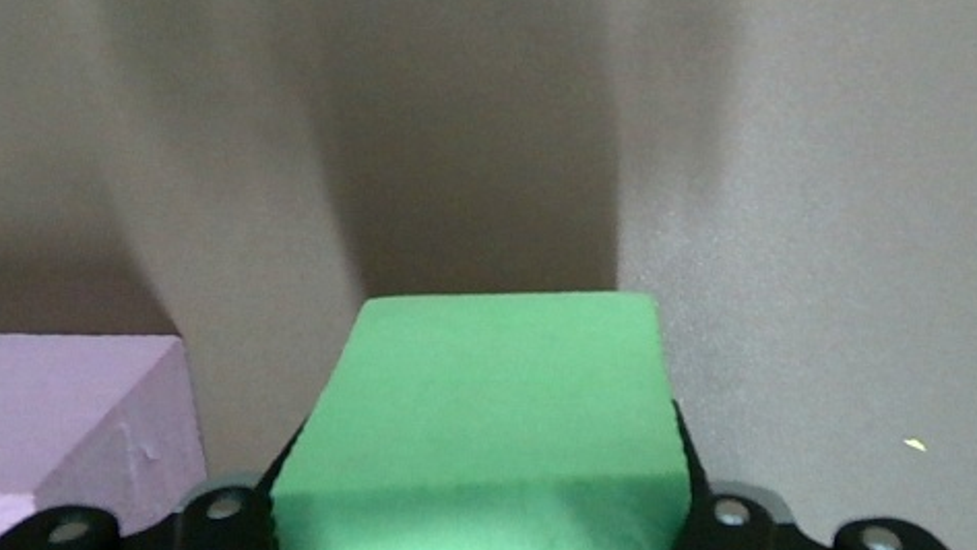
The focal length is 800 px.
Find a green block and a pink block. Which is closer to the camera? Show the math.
Green block: pixel (482, 486), depth ~ 10.9 cm
Pink block: pixel (17, 424), depth ~ 17.5 cm
Depths: 10.9 < 17.5
Answer: green block
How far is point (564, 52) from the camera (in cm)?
18.5
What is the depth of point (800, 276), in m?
0.20
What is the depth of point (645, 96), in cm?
18.7
